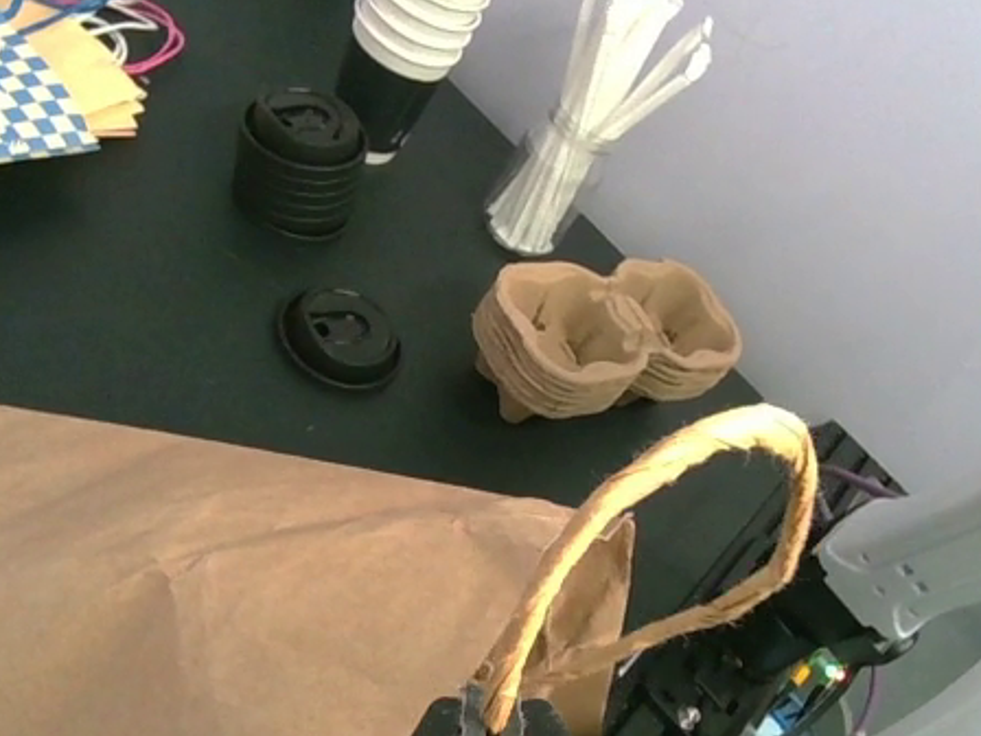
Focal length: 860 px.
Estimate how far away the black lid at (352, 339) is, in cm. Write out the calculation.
True size ≈ 7.8 cm
Endpoints: (281, 339), (397, 339)
Size in the image = 397 - 281 = 116 px
Distance = focal length * true size / size in the image = 860 * 7.8 / 116 = 57.8 cm
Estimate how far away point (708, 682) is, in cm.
56.5
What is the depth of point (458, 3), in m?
0.602
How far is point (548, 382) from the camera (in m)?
0.563
